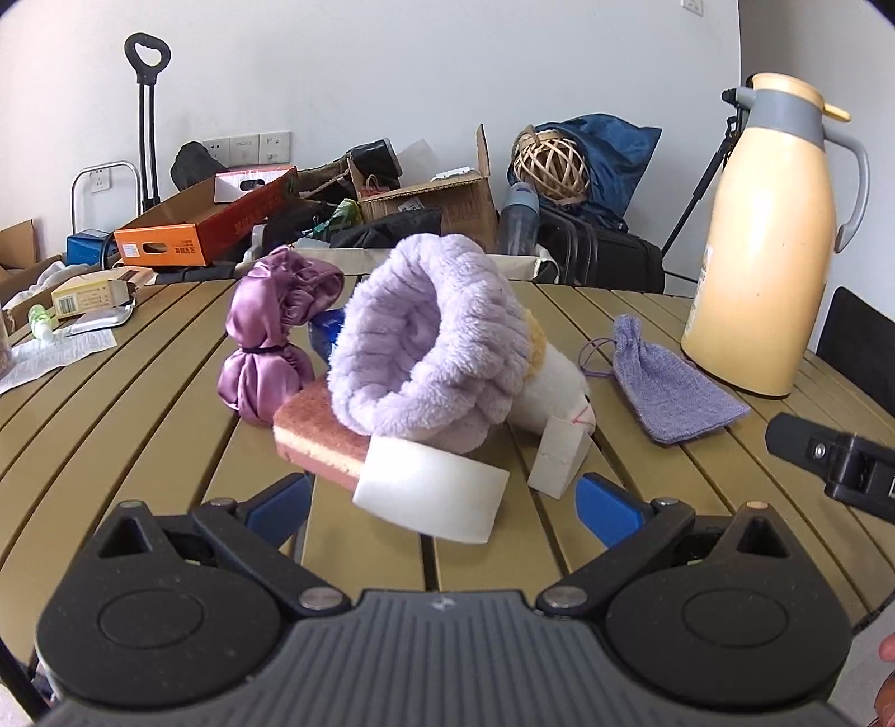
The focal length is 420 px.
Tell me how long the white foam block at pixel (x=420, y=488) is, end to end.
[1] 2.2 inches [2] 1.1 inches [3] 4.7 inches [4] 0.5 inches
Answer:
1
